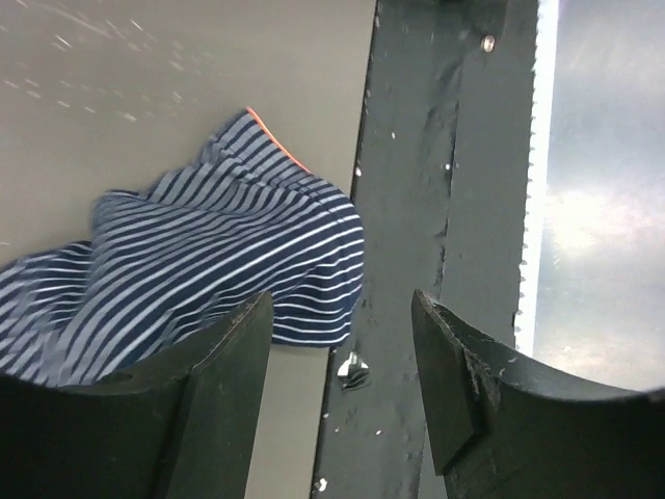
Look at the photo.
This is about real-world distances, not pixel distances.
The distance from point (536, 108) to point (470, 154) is 6 cm.
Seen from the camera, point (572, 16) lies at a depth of 29 cm.
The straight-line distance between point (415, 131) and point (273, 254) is 13 cm.
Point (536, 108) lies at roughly 27 cm from the camera.
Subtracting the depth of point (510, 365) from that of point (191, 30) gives 16 cm.
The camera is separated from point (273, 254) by 19 cm.
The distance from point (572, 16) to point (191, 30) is 26 cm.
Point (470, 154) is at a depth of 26 cm.
